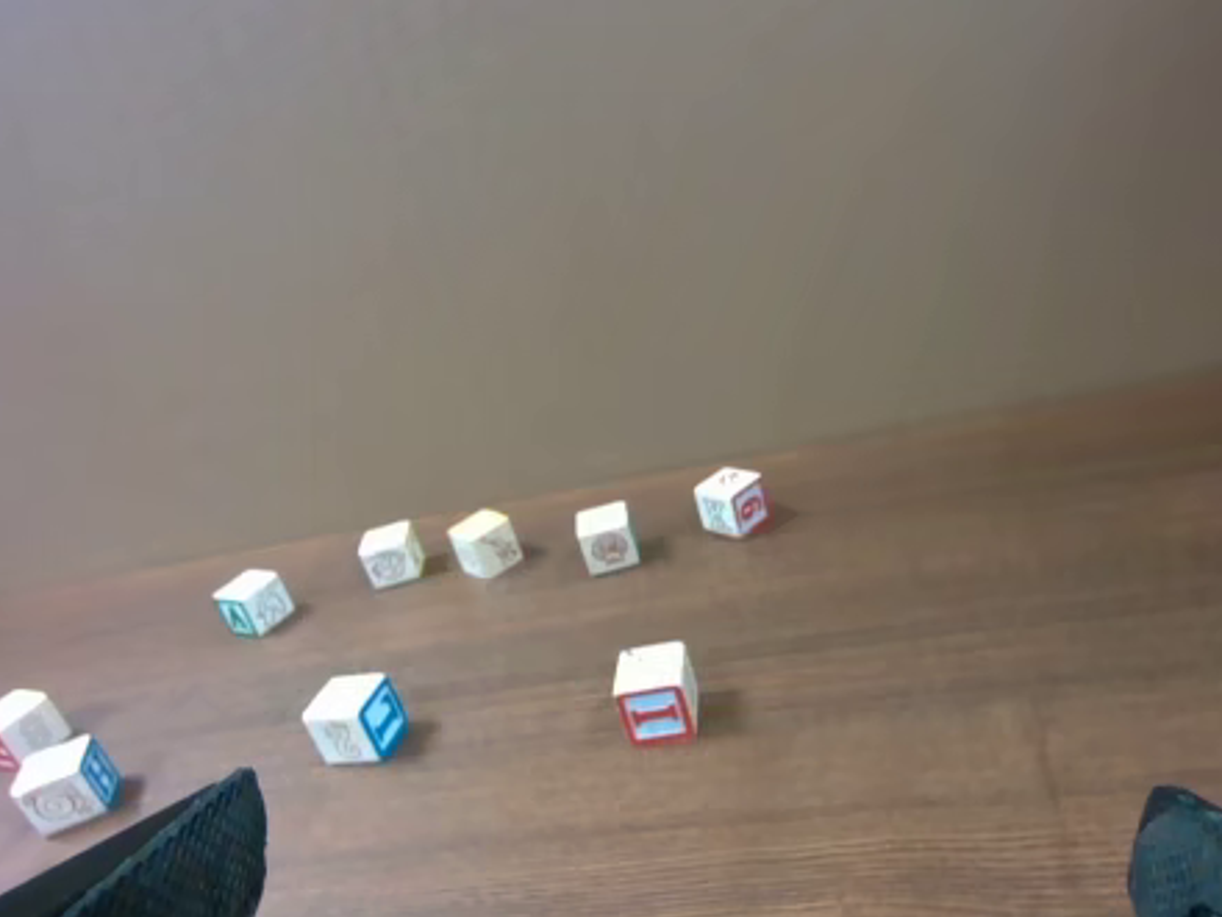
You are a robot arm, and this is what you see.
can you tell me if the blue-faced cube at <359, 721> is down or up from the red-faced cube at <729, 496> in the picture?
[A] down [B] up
A
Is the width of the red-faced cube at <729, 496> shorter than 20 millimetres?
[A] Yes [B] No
B
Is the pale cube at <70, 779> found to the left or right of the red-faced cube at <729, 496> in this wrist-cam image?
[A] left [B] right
A
